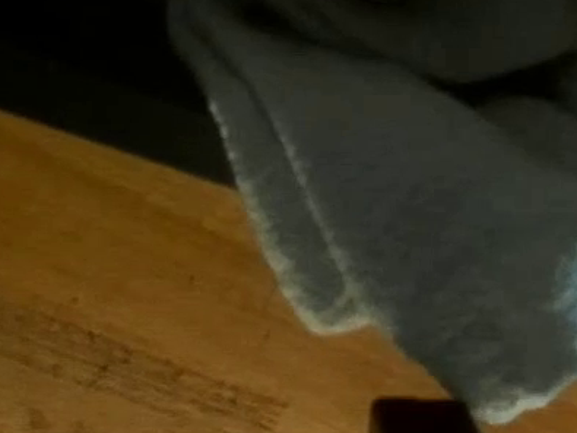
The point at (460,274) — depth?
Answer: The estimated depth of the point at (460,274) from the camera is 16.0 cm.
The white towel at (516,126) — depth?
Answer: The estimated depth of the white towel at (516,126) from the camera is 18.4 cm.
The point at (21,297) — depth?
Answer: The estimated depth of the point at (21,297) from the camera is 32.5 cm.
The point at (183,215) — depth?
Answer: The estimated depth of the point at (183,215) from the camera is 31.8 cm.
